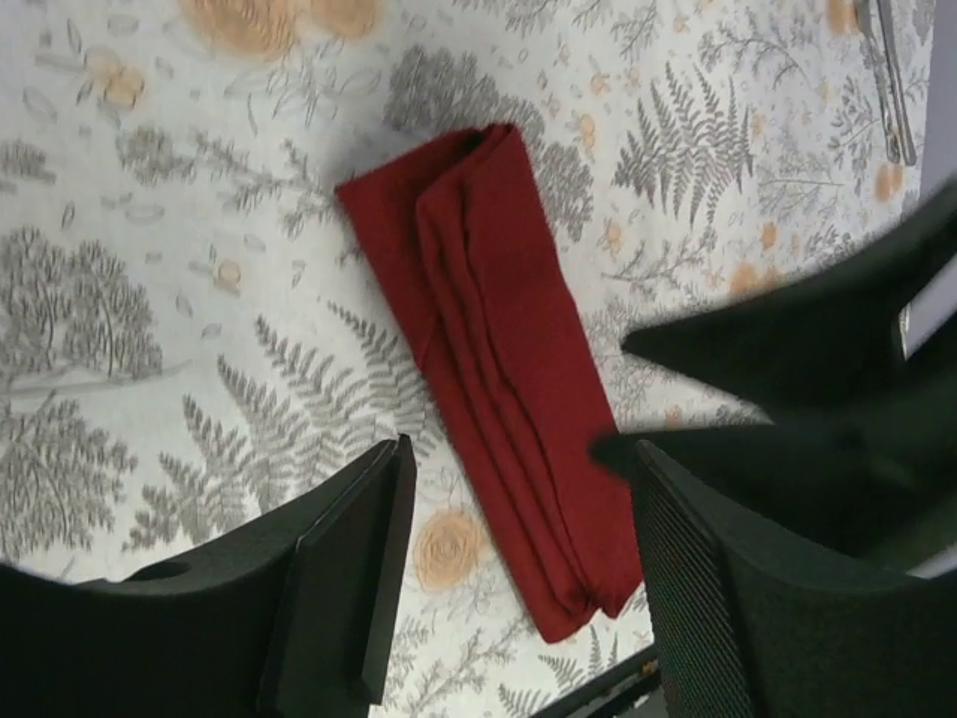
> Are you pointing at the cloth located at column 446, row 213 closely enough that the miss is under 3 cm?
No
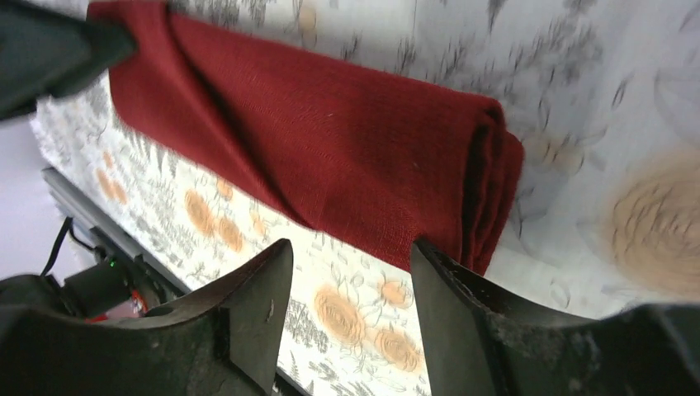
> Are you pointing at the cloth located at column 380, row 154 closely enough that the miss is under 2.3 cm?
No
